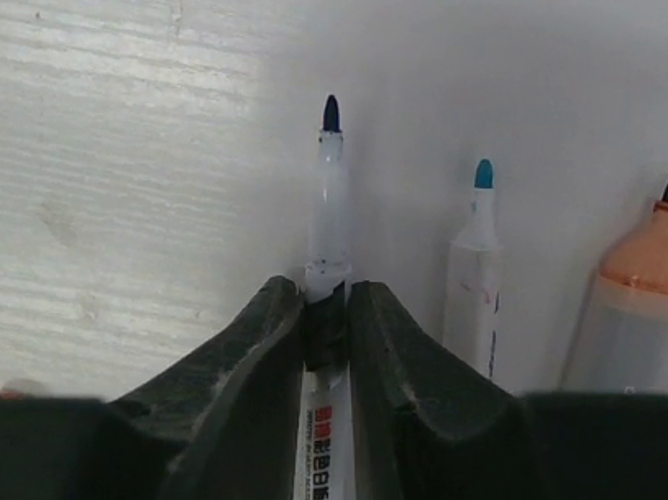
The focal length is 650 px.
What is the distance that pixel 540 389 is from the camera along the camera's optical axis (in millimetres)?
162

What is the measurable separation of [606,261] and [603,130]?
0.100ft

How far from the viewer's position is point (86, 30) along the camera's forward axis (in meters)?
0.140

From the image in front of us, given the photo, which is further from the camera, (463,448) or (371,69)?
(371,69)

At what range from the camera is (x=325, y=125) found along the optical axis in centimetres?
14.3

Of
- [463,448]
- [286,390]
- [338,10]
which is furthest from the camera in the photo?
[338,10]

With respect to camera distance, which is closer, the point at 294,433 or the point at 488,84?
the point at 294,433

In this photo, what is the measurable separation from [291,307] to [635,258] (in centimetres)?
8.0

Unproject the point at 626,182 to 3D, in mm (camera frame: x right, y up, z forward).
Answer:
(69, 16, 150)

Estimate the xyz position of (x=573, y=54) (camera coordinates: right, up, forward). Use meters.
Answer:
(0.055, 0.045, 0.144)

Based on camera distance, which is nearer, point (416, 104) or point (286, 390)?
point (286, 390)

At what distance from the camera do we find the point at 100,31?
5.53 inches

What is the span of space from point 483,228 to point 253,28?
69mm

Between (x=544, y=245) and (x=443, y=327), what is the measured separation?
0.031 m

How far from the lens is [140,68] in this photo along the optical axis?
0.142m

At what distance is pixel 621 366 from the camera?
5.81 inches

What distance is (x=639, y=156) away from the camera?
14.9 centimetres

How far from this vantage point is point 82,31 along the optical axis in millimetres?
140

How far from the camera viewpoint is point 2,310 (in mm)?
155

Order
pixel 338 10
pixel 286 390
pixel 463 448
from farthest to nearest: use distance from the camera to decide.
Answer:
pixel 338 10 → pixel 286 390 → pixel 463 448

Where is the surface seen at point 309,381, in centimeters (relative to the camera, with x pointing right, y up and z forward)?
(-0.5, -2.8, 14.0)

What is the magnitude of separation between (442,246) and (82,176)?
85 millimetres
